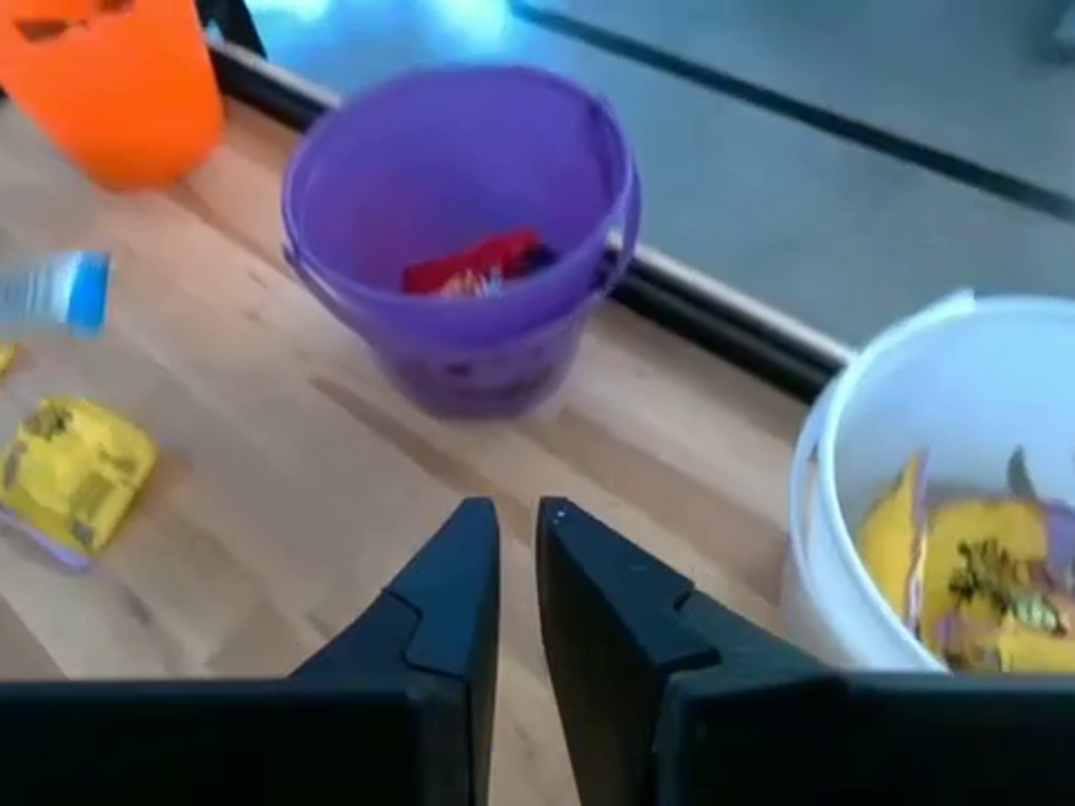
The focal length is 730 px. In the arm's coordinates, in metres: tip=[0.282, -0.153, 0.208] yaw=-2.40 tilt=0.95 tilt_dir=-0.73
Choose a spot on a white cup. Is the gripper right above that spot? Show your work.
White cup: at (876, 448)
Going straight down, the gripper lands at: (557, 749)
Offset right in the image: about 0.128 m
Offset up in the image: about 0.091 m
Image right, in the arm's axes = (cos(yaw), sin(yaw)) = (cos(-2.40), sin(-2.40)) = (-0.737, -0.675)
Image up, in the arm's axes = (-sin(yaw), cos(yaw)) = (0.675, -0.737)
Move = offset right * image right + offset up * image up = 0.128 * (-0.737, -0.675) + 0.091 * (0.675, -0.737) = (-0.033, -0.153) m
New position = tip + move = (0.282, -0.153) + (-0.033, -0.153) = (0.249, -0.306) m
Distance to move = sqrt((-0.033)^2 + (-0.153)^2) = 0.157 m
Lined up (within 0.02 m)? 0.157 >= 0.02, so no
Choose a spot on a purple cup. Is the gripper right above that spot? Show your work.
Purple cup: at (464, 225)
Going straight down, the gripper lands at: (557, 749)
Offset right in the image: about -0.030 m
Offset up in the image: about 0.258 m
Image right, in the arm's axes = (cos(yaw), sin(yaw)) = (cos(-2.40), sin(-2.40)) = (-0.737, -0.675)
Image up, in the arm's axes = (-sin(yaw), cos(yaw)) = (0.675, -0.737)
Move = offset right * image right + offset up * image up = -0.030 * (-0.737, -0.675) + 0.258 * (0.675, -0.737) = (0.196, -0.170) m
New position = tip + move = (0.282, -0.153) + (0.196, -0.170) = (0.478, -0.323) m
Distance to move = sqrt(0.196^2 + (-0.170)^2) = 0.259 m
Lined up (within 0.02 m)? 0.259 >= 0.02, so no
